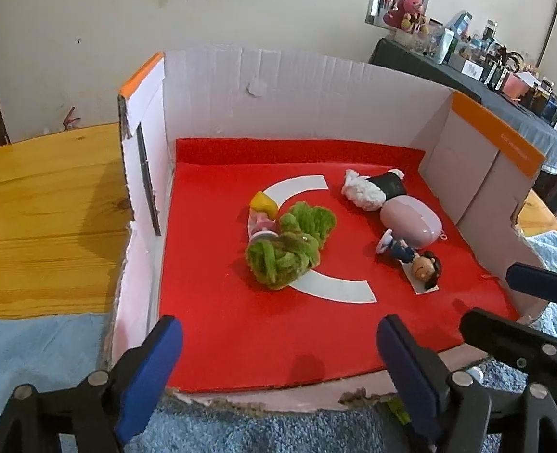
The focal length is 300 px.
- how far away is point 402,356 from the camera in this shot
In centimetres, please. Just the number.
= 8.3
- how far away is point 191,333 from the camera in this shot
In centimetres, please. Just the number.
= 15.0
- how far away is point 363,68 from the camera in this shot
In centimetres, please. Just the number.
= 22.5
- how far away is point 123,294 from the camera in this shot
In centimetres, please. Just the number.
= 11.7
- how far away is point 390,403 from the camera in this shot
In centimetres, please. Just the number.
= 13.1
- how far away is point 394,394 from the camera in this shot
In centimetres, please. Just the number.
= 10.2
